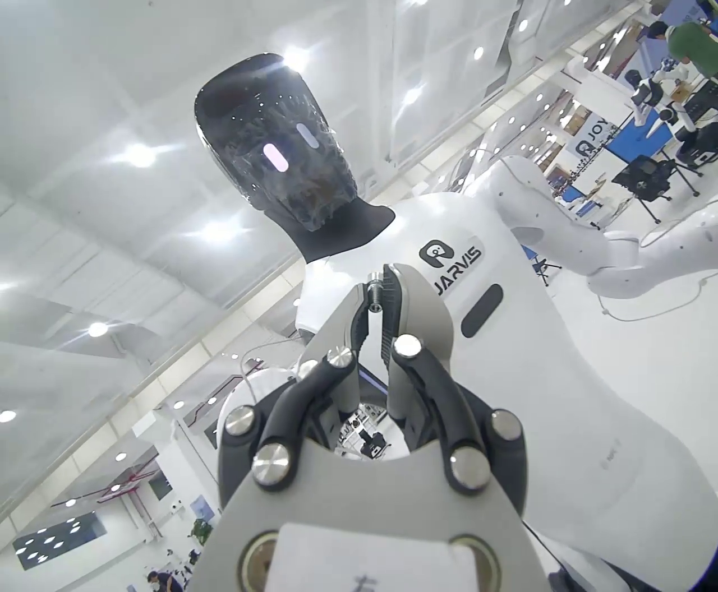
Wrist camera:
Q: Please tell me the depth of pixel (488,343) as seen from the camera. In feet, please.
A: 0.9 ft
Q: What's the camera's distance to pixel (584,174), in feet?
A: 13.8 ft
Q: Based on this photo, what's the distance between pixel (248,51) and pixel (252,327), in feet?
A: 11.8 ft
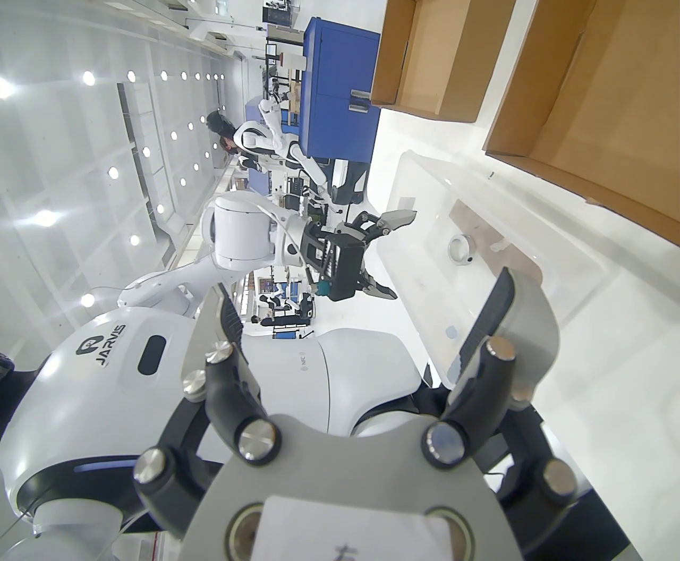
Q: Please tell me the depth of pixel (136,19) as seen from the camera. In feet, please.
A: 11.7 ft
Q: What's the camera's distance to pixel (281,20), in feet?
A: 14.5 ft
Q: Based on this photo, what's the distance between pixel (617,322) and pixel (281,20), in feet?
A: 21.0 ft
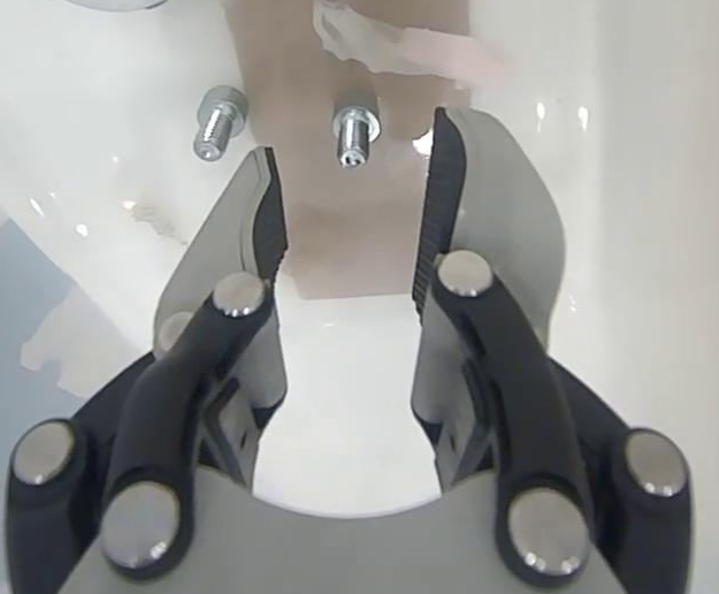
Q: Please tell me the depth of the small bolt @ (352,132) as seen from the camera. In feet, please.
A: 0.5 ft
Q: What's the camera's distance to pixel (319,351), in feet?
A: 0.8 ft
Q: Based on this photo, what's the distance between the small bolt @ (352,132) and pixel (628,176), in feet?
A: 0.3 ft
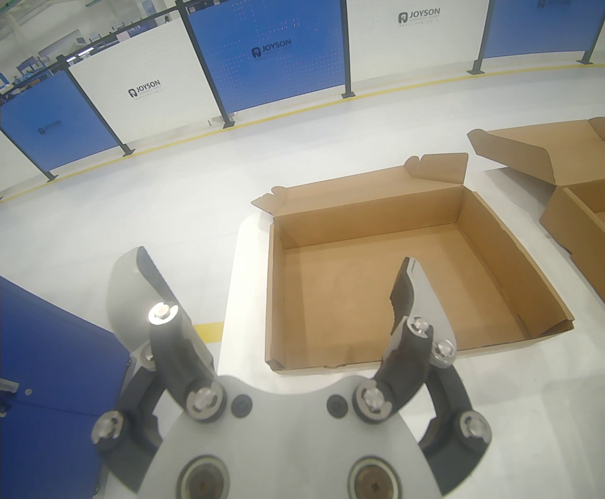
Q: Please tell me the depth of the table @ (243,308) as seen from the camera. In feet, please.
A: 1.2 ft
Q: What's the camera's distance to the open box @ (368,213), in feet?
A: 1.2 ft
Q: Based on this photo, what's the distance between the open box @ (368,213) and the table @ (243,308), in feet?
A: 0.8 ft
